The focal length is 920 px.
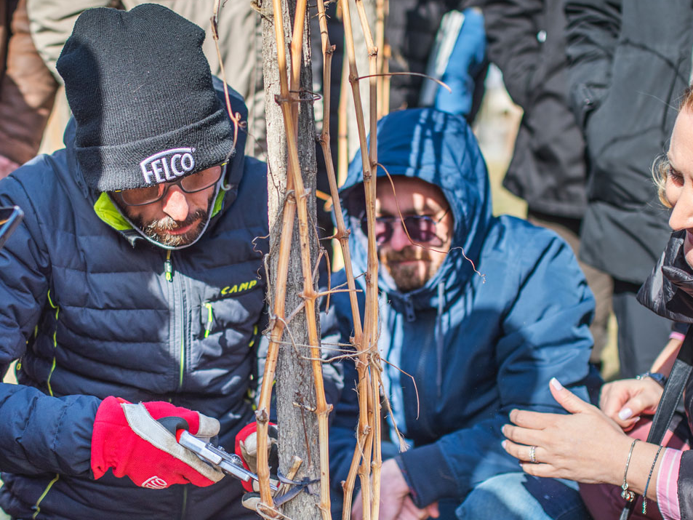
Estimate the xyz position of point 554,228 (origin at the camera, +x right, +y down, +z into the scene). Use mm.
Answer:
(779, -116, 3534)

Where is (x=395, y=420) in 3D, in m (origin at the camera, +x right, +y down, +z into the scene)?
(0.13, 0.43, 2.48)

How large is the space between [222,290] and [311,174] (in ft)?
2.23

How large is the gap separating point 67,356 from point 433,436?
3.51ft

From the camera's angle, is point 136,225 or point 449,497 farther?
point 449,497

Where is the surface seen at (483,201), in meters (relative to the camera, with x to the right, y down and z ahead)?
(0.38, -0.16, 2.62)

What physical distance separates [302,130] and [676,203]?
94 cm

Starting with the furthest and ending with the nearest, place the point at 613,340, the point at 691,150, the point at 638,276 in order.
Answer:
the point at 613,340 > the point at 638,276 > the point at 691,150

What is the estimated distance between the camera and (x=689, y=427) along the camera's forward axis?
2.20 meters

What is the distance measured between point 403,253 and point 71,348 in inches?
36.8

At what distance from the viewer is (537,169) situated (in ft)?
11.3

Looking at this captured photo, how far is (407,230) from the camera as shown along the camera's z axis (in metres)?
2.54

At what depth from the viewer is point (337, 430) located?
2.59 metres

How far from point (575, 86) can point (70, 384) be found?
1963 mm

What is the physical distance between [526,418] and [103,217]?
1.04 metres

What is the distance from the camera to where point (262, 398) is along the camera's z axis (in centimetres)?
153

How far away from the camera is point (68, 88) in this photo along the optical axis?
1.96 metres

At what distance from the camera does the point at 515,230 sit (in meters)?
2.64

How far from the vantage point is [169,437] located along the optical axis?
1.77 m

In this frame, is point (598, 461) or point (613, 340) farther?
point (613, 340)

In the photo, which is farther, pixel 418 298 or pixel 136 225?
pixel 418 298

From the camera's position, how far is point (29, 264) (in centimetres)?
204

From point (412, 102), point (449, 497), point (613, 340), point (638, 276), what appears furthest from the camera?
point (613, 340)
